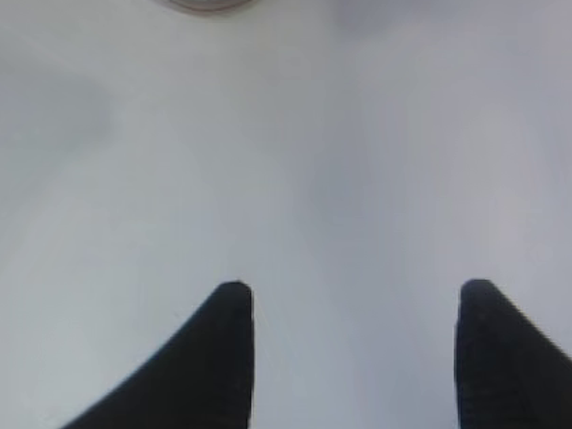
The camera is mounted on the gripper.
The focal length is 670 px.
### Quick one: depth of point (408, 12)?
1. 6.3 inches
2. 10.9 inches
2

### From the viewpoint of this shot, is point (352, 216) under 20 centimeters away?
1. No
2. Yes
1

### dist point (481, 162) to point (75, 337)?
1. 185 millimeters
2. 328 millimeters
1

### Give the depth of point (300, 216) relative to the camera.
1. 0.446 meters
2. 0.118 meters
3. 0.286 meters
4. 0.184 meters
3

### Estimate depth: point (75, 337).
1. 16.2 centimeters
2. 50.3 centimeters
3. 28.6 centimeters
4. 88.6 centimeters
3

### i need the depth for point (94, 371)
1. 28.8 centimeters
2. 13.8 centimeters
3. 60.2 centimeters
1

